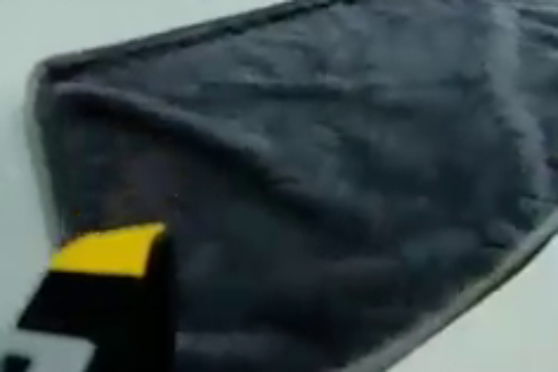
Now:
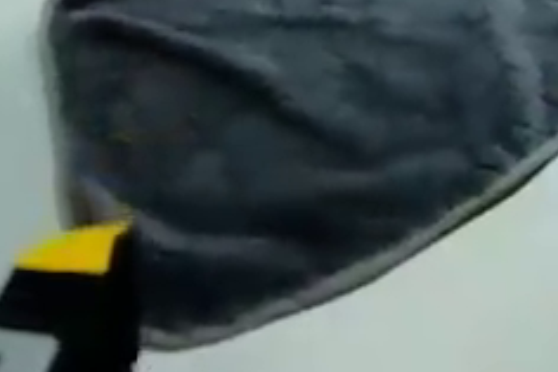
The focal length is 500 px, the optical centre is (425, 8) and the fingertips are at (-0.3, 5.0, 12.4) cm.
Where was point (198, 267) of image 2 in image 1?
[205, 366]
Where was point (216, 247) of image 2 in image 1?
[220, 345]
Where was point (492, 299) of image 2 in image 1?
out of view
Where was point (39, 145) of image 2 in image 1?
[30, 229]
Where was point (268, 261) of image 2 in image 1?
[275, 357]
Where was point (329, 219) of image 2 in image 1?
[333, 310]
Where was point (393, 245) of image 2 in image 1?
[402, 333]
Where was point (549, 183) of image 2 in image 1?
out of view
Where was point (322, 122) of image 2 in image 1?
[322, 202]
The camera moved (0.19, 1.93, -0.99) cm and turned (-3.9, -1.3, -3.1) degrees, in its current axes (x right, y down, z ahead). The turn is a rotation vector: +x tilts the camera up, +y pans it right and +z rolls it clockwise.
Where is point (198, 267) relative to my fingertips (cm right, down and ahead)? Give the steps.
Match in image 1: (205, 366)
Lens distortion: too large to triangulate
Depth by eye: about 15.6 cm
Right of the camera: about -8.6 cm
Down from the camera: about 9.8 cm
From the fingertips = (right, down, depth) - fingertips = (-8.6, 9.8, 15.6) - (-0.3, 5.0, 12.4) = (-8.3, 4.8, 3.2) cm
Between the fingers? no
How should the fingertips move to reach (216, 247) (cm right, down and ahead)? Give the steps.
Match in image 1: (220, 345)
Lens distortion: too large to triangulate
Depth by eye: about 16.6 cm
Right of the camera: about -8.1 cm
Down from the camera: about 9.3 cm
From the fingertips = (right, down, depth) - fingertips = (-8.1, 9.3, 16.6) - (-0.3, 5.0, 12.4) = (-7.8, 4.3, 4.2) cm
Between the fingers? no
